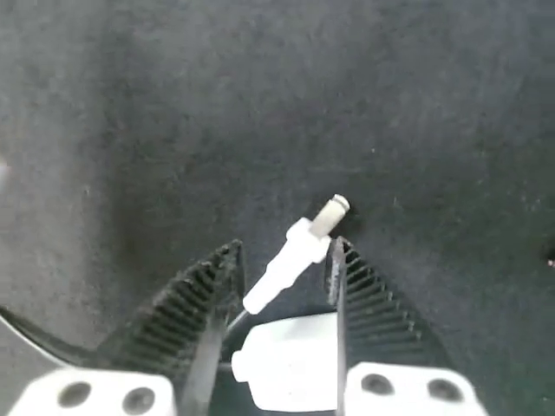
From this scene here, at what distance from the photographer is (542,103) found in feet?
0.410

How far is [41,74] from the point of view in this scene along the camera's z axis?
16.2cm

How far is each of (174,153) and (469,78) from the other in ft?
0.356

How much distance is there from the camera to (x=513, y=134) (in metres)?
0.129

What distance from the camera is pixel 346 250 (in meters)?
0.124

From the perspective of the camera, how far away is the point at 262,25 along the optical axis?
139 mm

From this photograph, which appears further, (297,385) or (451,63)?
(297,385)

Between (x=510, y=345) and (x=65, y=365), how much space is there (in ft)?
0.638

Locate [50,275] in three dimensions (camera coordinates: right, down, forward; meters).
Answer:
(-0.103, 0.034, 0.184)

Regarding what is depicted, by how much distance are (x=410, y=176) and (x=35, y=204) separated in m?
0.160

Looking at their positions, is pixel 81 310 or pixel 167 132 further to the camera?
pixel 81 310

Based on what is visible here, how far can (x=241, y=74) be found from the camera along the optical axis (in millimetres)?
144

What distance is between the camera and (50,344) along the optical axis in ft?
0.633

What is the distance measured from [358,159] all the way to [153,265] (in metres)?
0.097

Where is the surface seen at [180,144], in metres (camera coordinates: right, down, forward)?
(-0.036, -0.023, 0.155)

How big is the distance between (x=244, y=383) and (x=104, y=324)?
0.229 ft

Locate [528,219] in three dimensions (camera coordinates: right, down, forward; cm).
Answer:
(8.6, 0.6, 13.3)

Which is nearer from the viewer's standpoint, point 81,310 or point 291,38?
point 291,38

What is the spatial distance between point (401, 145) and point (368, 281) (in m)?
0.053

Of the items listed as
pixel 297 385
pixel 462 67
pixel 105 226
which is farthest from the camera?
pixel 105 226

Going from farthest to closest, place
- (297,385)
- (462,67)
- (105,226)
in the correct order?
(105,226) → (297,385) → (462,67)

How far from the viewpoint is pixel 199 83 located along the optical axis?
0.148 meters

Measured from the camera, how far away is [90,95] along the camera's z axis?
159 millimetres
